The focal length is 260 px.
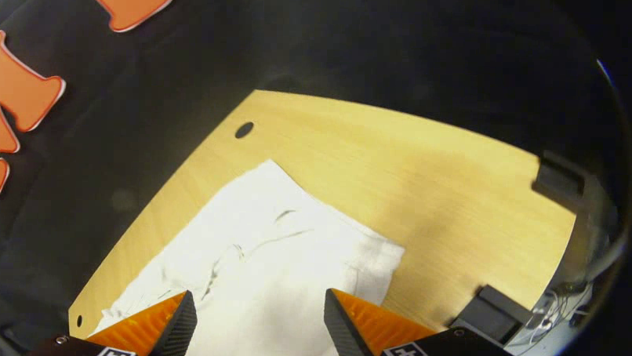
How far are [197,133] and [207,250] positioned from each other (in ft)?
1.262

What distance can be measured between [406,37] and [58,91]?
0.758m

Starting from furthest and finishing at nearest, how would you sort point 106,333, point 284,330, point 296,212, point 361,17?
point 361,17, point 296,212, point 284,330, point 106,333

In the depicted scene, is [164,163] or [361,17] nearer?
[361,17]

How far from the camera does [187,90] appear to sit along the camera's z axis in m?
0.521

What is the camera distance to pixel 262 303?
0.257m

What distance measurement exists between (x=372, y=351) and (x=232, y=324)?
0.248 m

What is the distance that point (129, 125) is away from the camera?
0.449 metres

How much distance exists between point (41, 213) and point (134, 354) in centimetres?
67.1

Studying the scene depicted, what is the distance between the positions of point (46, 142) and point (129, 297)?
44.2cm

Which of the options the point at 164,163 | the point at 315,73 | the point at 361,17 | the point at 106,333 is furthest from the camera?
the point at 315,73

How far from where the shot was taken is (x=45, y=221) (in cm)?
34.5

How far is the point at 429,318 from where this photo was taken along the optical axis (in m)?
0.189

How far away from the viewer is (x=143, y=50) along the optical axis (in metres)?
0.385

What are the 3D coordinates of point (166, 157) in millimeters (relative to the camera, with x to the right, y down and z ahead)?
(-379, -65, 560)

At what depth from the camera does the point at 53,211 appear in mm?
358

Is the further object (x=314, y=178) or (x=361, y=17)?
(x=361, y=17)

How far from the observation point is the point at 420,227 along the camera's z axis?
0.848 ft

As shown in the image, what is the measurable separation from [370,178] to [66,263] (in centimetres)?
84.6

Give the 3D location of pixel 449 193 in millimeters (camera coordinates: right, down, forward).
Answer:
(159, 19, 267)

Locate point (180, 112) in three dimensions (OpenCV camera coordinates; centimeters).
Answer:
(-32.5, -19.2, 53.3)

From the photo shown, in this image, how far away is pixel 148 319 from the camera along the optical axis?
0.275ft

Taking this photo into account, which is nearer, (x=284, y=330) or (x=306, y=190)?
(x=284, y=330)
